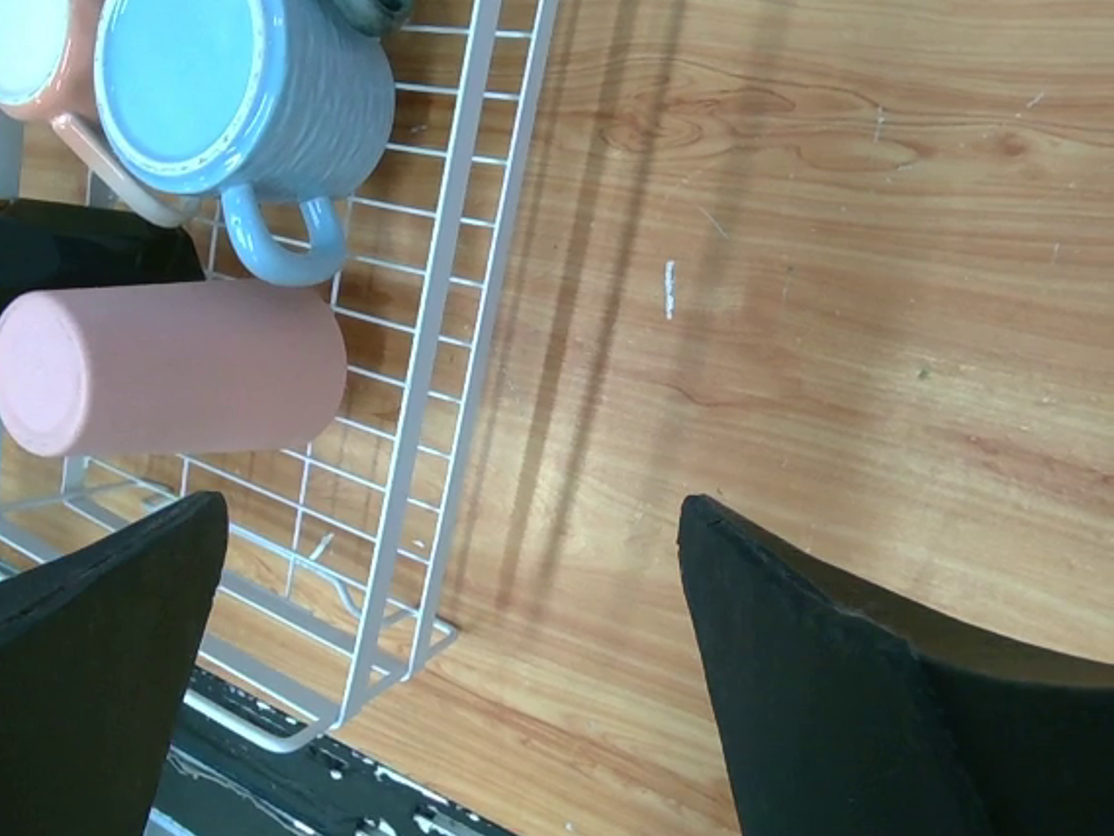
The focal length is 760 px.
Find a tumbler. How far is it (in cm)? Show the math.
Position in the image: (165, 372)
Edge pixels: (162, 285), (174, 455)
Span in the image = sqrt((174 - 162)^2 + (455 - 285)^2) = 170 px
Real span ≈ 6.9 cm
Distance = focal length * real span / span in the image = 760 * 6.9 / 170 = 30.8 cm
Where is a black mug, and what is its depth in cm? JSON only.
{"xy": [38, 265], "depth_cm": 32.4}
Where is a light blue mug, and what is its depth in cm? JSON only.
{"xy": [233, 69], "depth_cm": 27.6}
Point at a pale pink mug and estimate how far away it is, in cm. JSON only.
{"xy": [28, 30], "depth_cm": 31.6}
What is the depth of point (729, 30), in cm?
32.1
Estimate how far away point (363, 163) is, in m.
0.34
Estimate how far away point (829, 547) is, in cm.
32.2
